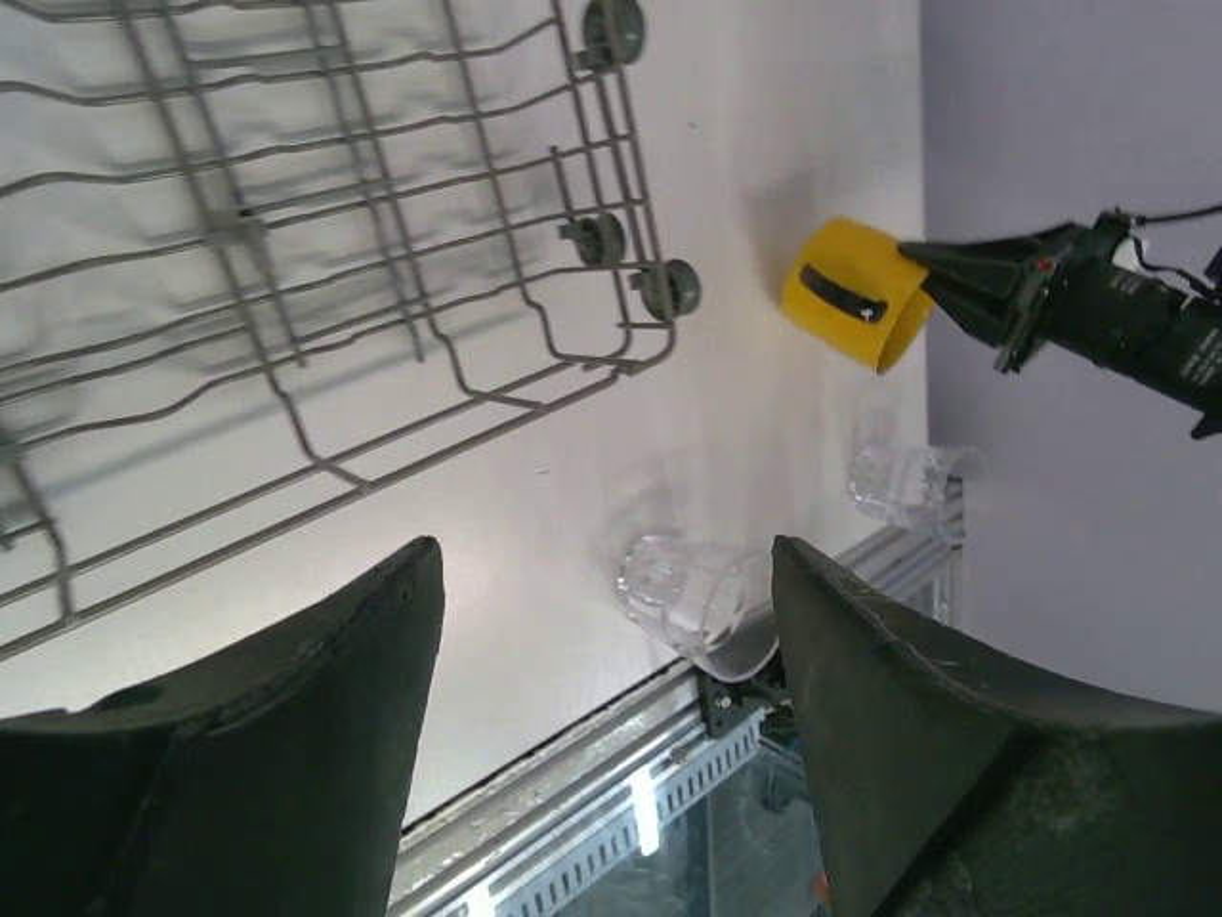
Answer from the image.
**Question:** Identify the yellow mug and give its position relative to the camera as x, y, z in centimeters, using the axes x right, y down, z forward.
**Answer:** [15.5, -10.8, 48.4]

